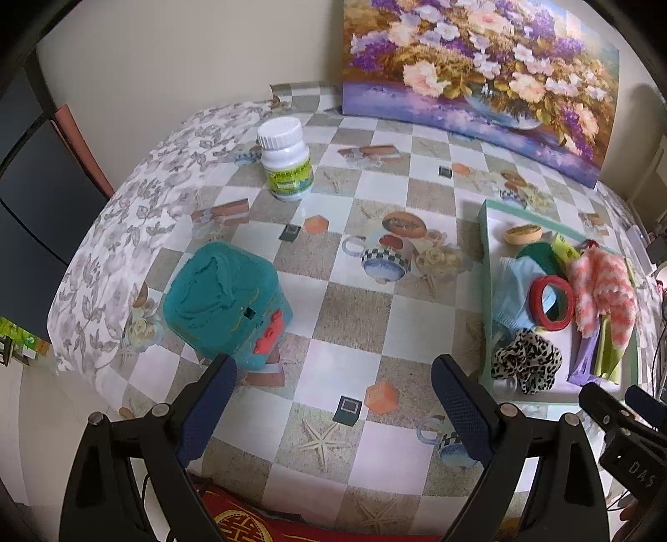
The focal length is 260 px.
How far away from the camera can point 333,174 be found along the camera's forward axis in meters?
0.341

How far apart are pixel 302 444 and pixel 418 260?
0.218 m

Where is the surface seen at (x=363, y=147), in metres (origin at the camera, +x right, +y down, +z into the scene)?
(0.051, -0.225, 0.368)

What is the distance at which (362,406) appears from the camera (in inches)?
8.13

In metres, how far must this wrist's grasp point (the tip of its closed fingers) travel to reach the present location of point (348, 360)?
0.103

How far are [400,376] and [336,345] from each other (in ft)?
0.217

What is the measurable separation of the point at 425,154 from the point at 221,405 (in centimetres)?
41.8

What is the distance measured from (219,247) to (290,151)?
0.144m

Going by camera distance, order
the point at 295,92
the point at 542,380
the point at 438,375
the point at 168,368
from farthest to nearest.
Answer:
the point at 295,92 → the point at 168,368 → the point at 542,380 → the point at 438,375

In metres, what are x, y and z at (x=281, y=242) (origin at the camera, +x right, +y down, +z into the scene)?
(-0.060, -0.051, 0.291)

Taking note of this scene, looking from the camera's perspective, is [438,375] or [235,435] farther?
[235,435]

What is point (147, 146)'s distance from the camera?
697 mm

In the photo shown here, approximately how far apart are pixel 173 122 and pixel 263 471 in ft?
3.125

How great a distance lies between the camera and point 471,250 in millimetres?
268

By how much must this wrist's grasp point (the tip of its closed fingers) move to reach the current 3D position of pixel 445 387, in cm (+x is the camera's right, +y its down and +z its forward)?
(4.8, 0.8, -3.5)

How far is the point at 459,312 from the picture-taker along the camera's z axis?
23.7cm

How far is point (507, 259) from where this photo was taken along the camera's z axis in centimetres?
21.4

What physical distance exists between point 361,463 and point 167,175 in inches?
22.06

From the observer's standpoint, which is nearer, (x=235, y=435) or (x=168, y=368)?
(x=235, y=435)

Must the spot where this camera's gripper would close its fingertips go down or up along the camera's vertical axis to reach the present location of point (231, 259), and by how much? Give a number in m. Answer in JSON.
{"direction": "up", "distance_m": 0.055}

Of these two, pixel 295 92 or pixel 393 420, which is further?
pixel 295 92

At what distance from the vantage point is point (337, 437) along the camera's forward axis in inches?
7.68

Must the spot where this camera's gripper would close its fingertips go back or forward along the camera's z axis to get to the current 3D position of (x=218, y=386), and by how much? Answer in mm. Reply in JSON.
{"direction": "back", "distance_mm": 40}

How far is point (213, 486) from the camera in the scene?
0.543ft

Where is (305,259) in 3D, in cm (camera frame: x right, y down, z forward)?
(-2.9, -2.9, 27.8)

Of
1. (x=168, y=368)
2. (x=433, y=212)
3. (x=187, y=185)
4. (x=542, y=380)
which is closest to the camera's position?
(x=542, y=380)

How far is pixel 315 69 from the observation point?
0.434 metres
